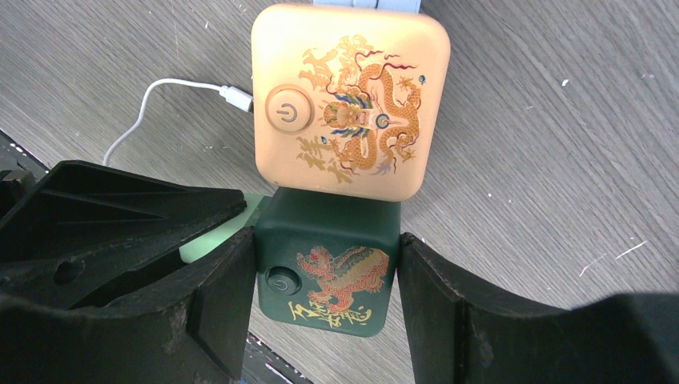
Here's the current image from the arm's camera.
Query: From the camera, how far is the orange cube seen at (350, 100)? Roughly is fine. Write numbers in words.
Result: One hundred one millimetres
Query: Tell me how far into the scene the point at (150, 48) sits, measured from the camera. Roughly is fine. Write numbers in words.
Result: One hundred ninety-five millimetres
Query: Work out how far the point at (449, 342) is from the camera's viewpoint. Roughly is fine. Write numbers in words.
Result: Seventy-seven millimetres
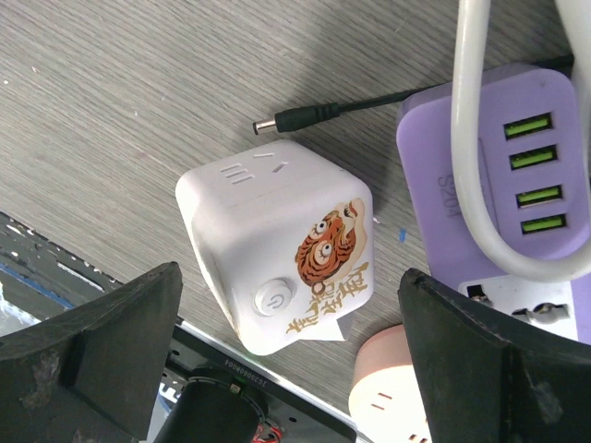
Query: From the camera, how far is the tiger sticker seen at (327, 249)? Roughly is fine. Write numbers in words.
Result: One hundred thirty-two millimetres
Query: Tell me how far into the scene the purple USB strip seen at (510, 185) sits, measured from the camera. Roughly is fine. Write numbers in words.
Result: One hundred fifteen millimetres
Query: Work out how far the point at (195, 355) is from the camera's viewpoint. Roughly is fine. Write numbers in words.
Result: Two hundred eighty-six millimetres
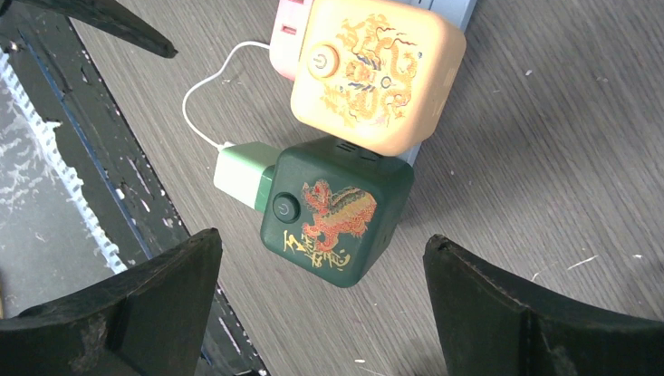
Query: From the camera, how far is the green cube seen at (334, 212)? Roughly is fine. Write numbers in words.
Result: One hundred seventy-six millimetres
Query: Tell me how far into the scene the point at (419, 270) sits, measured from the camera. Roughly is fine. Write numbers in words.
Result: Two hundred fifty-nine millimetres
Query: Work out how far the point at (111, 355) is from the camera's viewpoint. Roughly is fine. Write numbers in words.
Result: Seventy-eight millimetres
